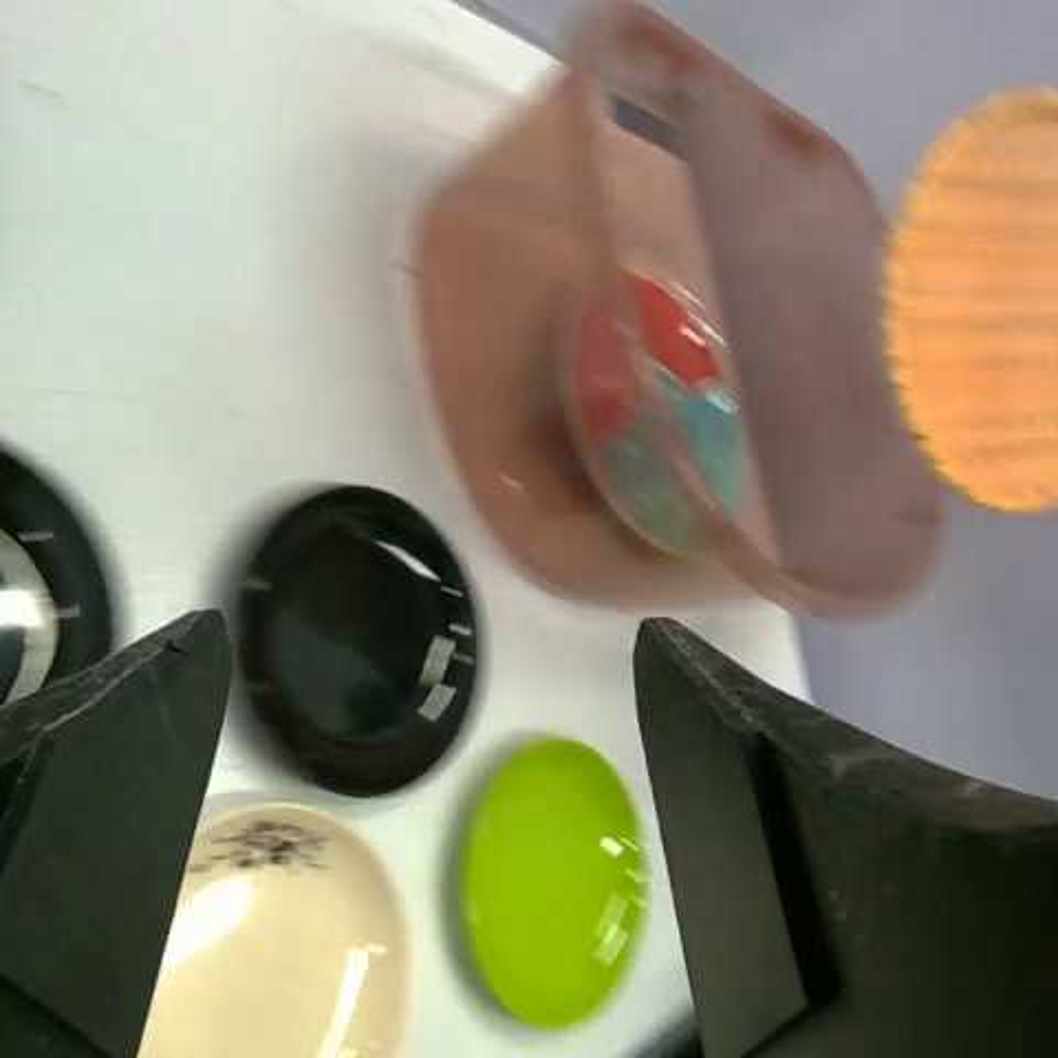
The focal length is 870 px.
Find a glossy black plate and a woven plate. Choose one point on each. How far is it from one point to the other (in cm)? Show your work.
Glossy black plate: at (355, 616), depth ≈ 42.8 cm
Woven plate: at (1032, 221), depth ≈ 38.2 cm
Difference across the image ≈ 35.6 cm
Depth difference = 42.8 − 38.2 = 4.6 cm
Straight-line distance = √(difference across the image² + depth difference²) = √(35.6² + 4.6²) = 35.9 cm
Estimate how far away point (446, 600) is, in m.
0.460
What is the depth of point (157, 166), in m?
0.410
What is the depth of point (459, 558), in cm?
49.6
